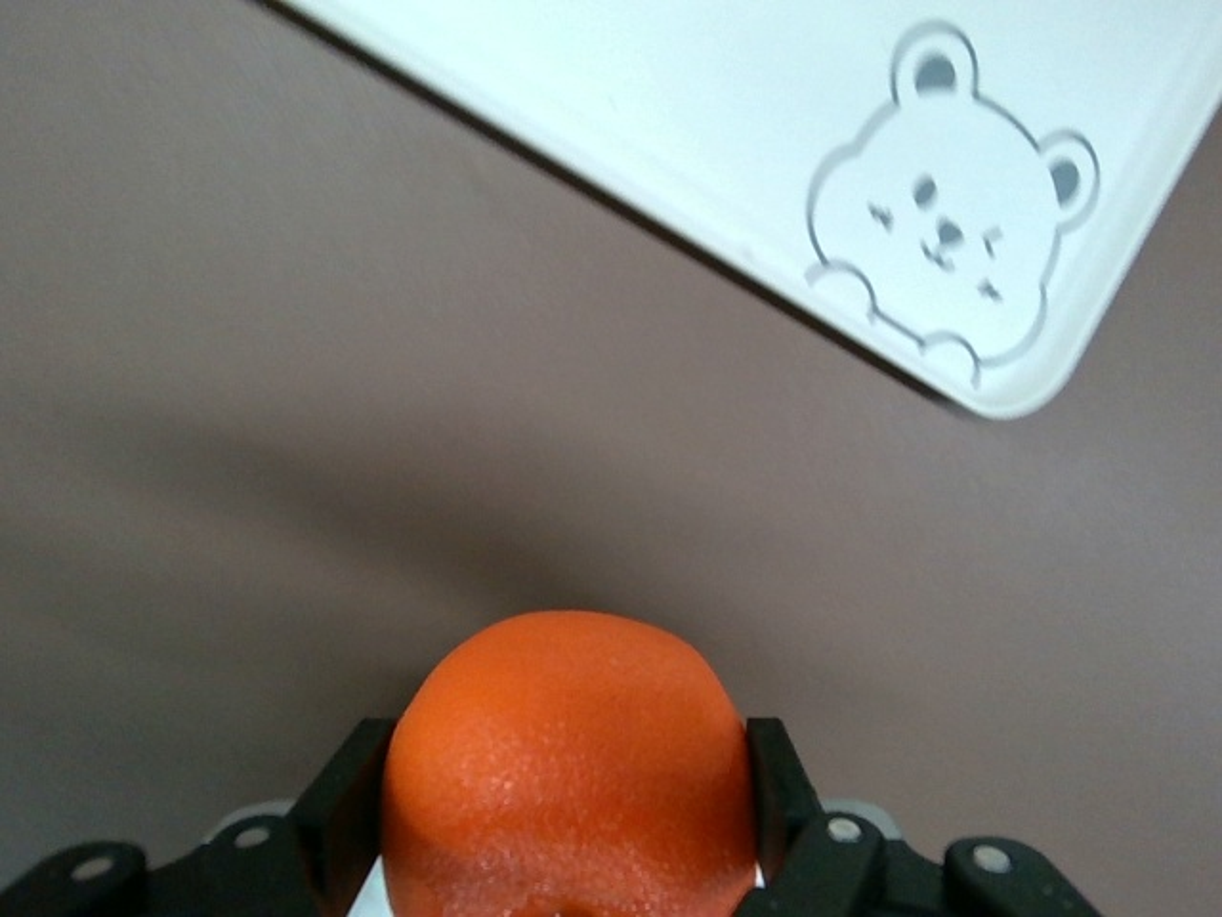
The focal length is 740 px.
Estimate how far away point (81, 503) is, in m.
0.213
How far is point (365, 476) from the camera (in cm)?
23.0
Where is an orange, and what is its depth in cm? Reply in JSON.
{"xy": [569, 772], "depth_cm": 12.4}
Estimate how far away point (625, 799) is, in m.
0.124
